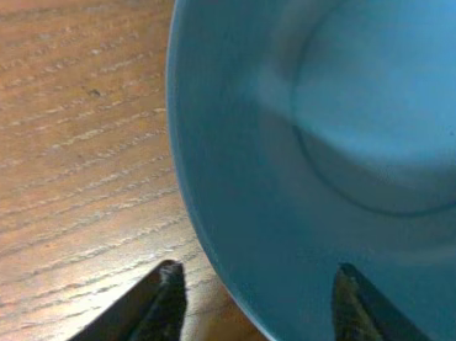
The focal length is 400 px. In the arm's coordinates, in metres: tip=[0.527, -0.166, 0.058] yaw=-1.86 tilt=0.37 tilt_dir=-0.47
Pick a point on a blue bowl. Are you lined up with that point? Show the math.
Blue bowl: at (409, 68)
Spot straight below the gripper: (250, 277)
Gap right in the image ≈ 0.065 m
Gap up in the image ≈ 0.063 m
Image right, in the arm's axes = (cos(yaw), sin(yaw)) = (cos(-1.86), sin(-1.86)) = (-0.285, -0.958)
Image up, in the arm's axes = (-sin(yaw), cos(yaw)) = (0.958, -0.285)
Move = gap right · image right + gap up · image up = 0.065 · (-0.285, -0.958) + 0.063 · (0.958, -0.285) = (0.042, -0.080) m
New position = tip + move = (0.527, -0.166) + (0.042, -0.080) = (0.569, -0.246) m
Distance to move = √(0.042² + (-0.080)²) = 0.090 m
Lined up (within 0.02 m)? 0.090 ≥ 0.02, so no
